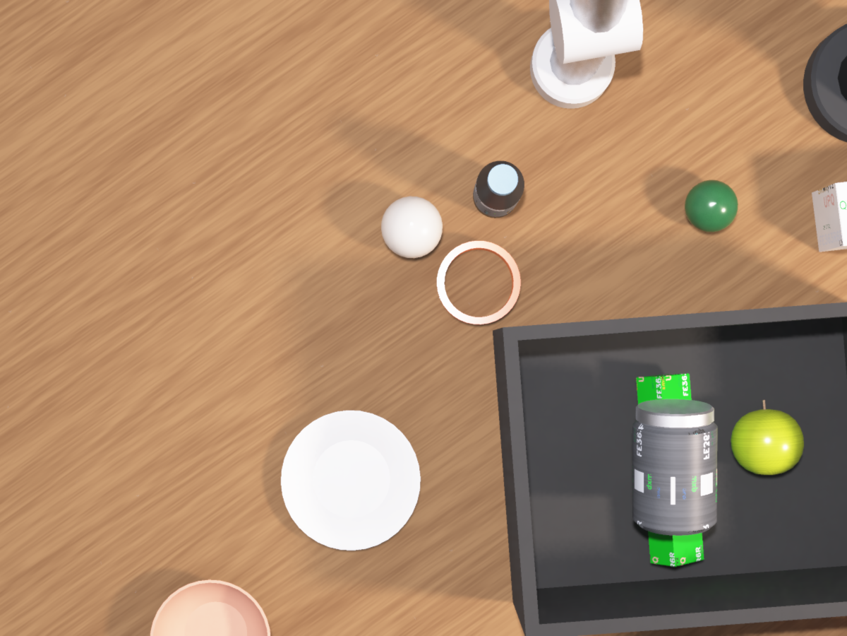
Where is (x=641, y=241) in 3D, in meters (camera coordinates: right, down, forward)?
(0.242, -0.085, 1.324)

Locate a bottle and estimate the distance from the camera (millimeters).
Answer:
(498, 189), 1197 millimeters

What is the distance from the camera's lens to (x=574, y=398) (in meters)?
1.32

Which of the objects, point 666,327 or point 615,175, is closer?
point 666,327

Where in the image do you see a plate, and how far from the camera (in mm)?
(350, 480), 1312 mm

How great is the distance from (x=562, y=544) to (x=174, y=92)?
661 millimetres

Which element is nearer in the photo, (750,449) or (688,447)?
(688,447)

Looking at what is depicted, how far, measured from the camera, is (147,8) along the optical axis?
1331 mm

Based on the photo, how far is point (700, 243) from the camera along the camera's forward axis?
4.343 ft

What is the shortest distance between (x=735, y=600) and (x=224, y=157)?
716 millimetres

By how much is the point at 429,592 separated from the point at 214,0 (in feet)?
2.29

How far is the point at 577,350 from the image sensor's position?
1317 mm

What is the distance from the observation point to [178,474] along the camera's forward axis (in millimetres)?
1316

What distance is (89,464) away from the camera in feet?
4.32

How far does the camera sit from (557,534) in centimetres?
131.2

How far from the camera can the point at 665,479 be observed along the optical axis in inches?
46.26

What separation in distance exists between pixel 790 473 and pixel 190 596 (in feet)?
2.20

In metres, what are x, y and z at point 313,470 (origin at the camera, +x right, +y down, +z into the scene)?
(-0.121, 0.168, 1.313)
